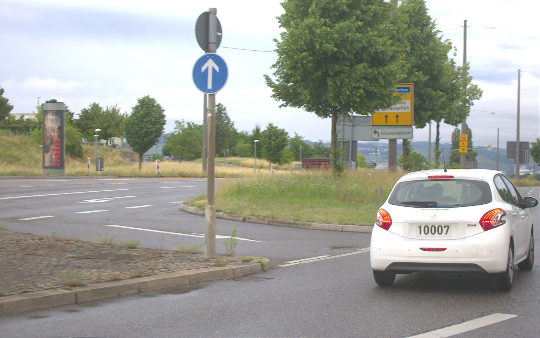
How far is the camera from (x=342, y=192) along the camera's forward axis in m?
31.1

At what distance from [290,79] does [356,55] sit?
3.45 metres

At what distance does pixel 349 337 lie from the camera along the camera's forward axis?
8679 millimetres

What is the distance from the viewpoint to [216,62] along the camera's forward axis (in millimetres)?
14029

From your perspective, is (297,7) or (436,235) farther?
(297,7)

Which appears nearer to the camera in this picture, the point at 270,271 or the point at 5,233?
the point at 270,271

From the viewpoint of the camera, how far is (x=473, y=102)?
59.8 m

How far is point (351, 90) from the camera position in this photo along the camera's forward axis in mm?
33888

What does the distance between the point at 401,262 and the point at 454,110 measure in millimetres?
39461

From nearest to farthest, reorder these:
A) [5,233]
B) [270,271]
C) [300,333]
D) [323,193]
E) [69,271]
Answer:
1. [300,333]
2. [69,271]
3. [270,271]
4. [5,233]
5. [323,193]

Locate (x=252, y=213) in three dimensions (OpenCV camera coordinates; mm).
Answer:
(-423, 1229, 25206)

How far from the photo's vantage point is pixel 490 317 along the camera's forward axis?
389 inches

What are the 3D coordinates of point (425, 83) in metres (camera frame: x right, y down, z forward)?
(7.83, -4.08, 48.00)

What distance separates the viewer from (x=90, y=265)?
12698mm

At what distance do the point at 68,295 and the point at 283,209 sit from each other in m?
15.4

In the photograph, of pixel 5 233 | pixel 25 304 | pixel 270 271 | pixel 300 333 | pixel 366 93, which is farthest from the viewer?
pixel 366 93

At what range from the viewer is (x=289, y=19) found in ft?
120

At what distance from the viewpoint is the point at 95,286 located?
10965 millimetres

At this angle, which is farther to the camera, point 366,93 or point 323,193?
point 366,93

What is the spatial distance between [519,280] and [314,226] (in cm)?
1026

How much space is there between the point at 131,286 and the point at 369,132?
34948 mm

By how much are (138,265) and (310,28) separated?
22085 millimetres

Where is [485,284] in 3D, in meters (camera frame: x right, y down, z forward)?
(2.49, 1.35, 11.03)
